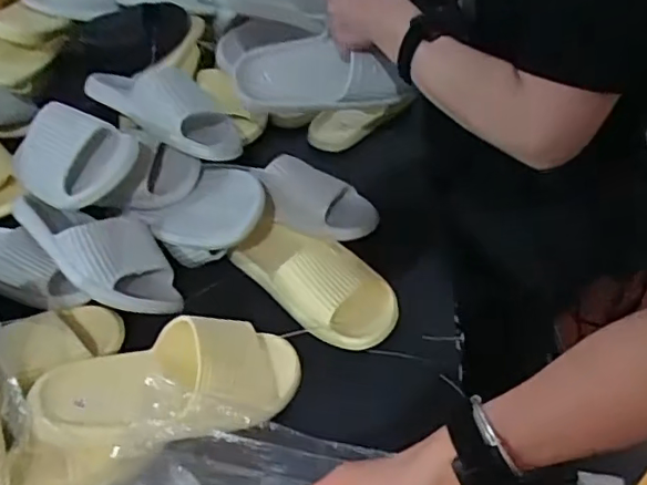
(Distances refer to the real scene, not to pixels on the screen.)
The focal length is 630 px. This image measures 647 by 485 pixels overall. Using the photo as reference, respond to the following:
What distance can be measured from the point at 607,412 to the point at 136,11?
35.73 inches

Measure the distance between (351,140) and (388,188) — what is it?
180 millimetres

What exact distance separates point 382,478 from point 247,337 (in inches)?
9.65

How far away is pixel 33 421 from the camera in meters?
0.526

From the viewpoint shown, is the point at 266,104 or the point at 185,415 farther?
the point at 266,104

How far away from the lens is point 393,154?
85.2cm

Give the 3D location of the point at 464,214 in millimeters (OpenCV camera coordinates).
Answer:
(179, -36, 804)

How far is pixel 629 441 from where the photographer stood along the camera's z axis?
0.397 m

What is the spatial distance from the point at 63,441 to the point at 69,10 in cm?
78.4

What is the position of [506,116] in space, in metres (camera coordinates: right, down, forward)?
(0.167, -0.115, 0.577)

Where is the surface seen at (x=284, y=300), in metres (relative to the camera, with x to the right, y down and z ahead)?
(-0.044, 0.065, 0.708)

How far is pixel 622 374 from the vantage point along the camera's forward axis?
390mm

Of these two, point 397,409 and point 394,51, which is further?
point 394,51

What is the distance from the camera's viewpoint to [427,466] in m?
0.434

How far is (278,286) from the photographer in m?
0.707

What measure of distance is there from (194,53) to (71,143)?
327mm

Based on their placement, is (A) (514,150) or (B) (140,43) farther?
(B) (140,43)

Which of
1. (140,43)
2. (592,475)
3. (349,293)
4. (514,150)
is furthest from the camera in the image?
(140,43)

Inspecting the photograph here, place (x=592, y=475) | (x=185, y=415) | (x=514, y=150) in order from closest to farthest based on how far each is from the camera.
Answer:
(x=592, y=475)
(x=185, y=415)
(x=514, y=150)

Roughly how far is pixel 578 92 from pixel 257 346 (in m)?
0.383

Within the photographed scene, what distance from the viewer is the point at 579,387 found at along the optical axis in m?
0.399

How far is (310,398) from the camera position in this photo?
62.1 centimetres

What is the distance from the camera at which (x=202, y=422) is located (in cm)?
55.7
